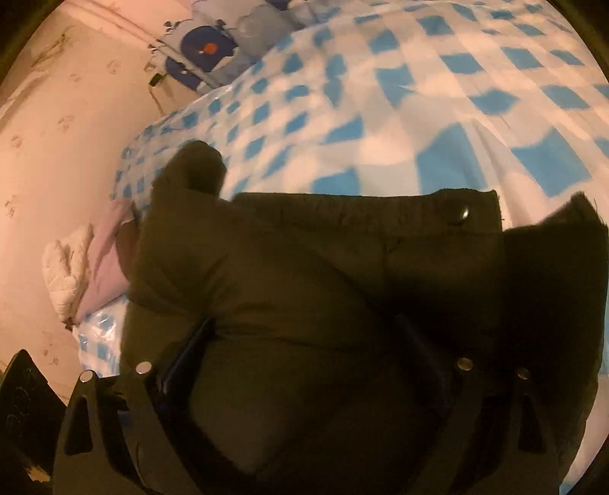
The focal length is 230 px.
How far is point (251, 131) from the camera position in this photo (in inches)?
18.87

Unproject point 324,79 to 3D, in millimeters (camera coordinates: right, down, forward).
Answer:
(38, -345, 362)

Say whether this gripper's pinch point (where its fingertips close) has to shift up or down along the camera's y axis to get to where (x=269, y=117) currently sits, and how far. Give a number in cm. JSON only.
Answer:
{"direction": "up", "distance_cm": 33.9}

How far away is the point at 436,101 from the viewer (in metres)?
0.155

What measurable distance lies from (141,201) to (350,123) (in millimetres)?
814

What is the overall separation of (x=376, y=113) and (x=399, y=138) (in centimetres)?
6.8

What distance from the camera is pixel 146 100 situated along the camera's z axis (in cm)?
89.6

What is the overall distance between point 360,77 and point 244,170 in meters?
0.275

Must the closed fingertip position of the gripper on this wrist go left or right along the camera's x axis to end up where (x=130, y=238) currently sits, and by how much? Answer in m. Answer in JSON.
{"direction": "left", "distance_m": 0.591}

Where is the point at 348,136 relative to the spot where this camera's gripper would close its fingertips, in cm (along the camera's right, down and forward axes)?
(4.8, -17.2, 10.9)

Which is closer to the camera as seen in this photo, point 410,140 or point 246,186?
point 410,140

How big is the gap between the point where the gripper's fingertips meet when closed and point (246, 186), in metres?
0.308

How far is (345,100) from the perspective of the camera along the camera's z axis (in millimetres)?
284

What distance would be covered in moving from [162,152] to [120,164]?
13.95 inches

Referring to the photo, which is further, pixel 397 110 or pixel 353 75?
pixel 353 75

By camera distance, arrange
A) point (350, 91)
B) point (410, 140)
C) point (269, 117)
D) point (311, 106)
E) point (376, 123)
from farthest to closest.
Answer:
point (269, 117) → point (311, 106) → point (350, 91) → point (376, 123) → point (410, 140)

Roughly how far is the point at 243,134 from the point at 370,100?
0.361 metres

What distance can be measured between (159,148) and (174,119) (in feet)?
0.422

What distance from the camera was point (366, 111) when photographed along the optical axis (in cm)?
23.7

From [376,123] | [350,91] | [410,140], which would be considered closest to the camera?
[410,140]

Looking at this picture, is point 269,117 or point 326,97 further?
point 269,117

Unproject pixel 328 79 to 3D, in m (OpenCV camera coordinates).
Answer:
(0.044, -0.335, 0.351)

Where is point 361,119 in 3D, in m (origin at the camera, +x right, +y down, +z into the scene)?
(0.067, -0.161, 0.237)

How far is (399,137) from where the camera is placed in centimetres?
18.1

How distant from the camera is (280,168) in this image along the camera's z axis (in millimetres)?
309

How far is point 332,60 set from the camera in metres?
0.354

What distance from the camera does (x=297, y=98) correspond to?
407mm
